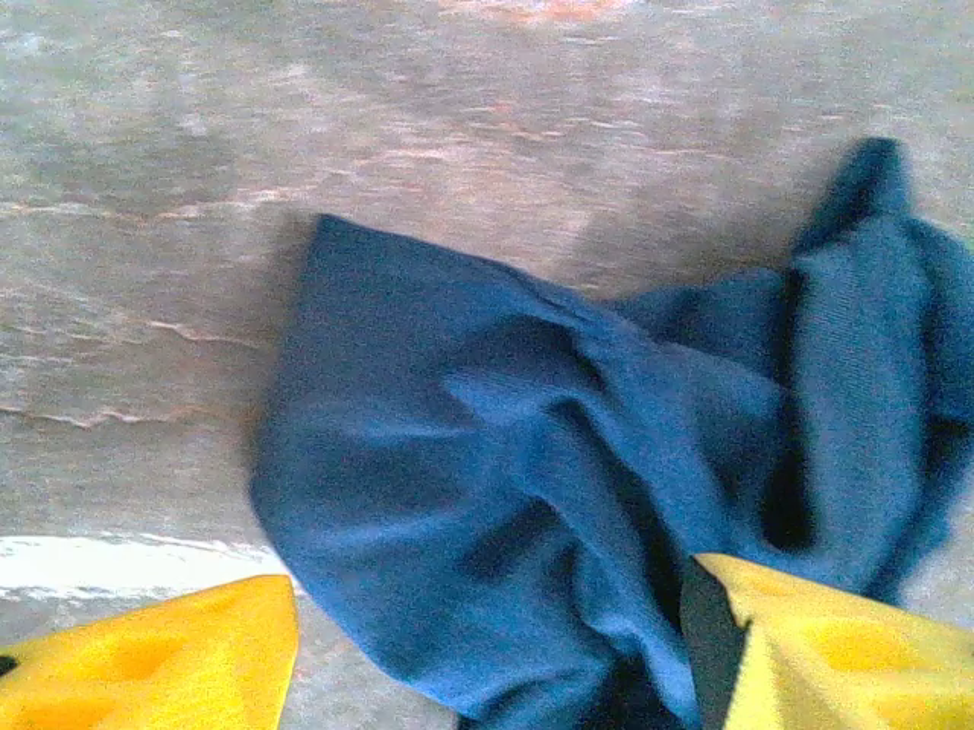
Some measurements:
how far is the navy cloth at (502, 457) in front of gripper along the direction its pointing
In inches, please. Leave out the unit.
2

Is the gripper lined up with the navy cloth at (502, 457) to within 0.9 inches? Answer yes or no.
yes

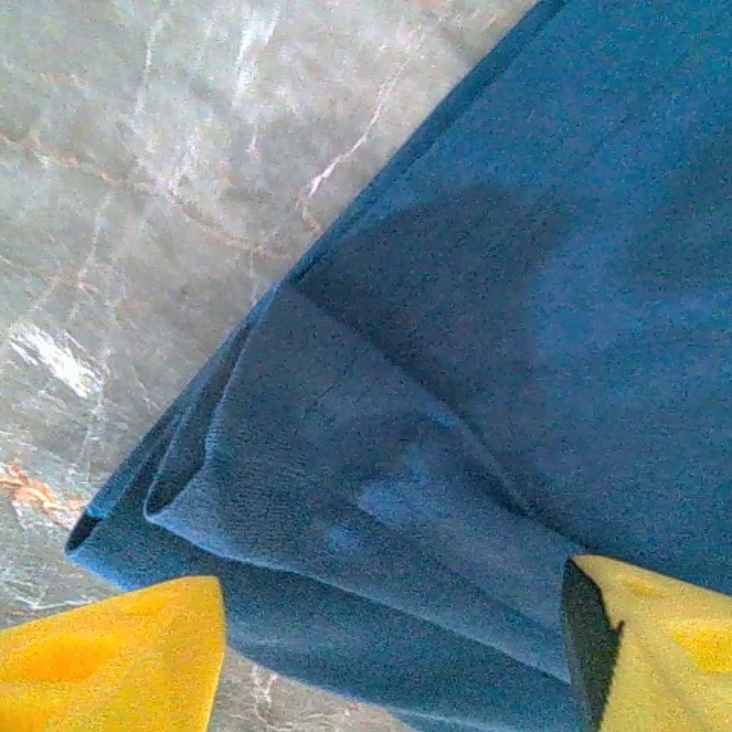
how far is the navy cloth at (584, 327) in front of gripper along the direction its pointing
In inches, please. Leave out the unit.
2

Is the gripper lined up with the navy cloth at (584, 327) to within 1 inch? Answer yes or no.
no

